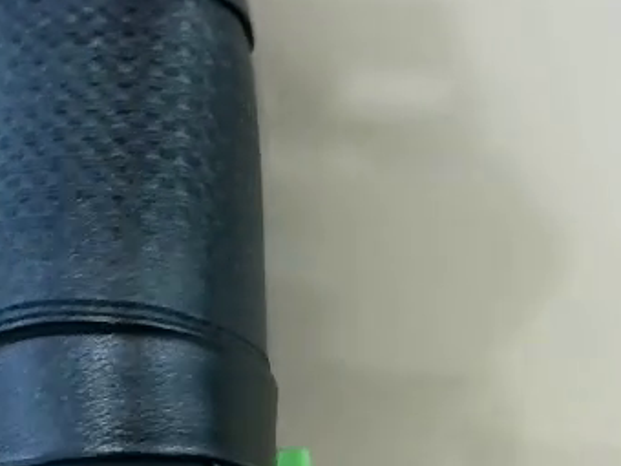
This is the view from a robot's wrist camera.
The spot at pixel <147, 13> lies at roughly 11.3 cm from the camera.
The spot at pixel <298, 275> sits 19.2 cm from the camera.
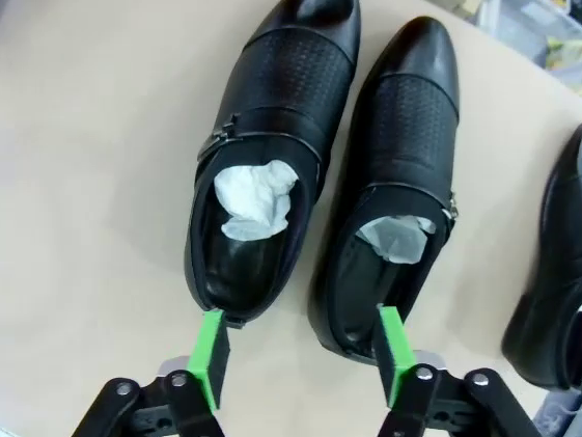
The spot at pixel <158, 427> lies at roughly 9.1 cm from the camera.
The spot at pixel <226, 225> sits 24.9 cm from the camera.
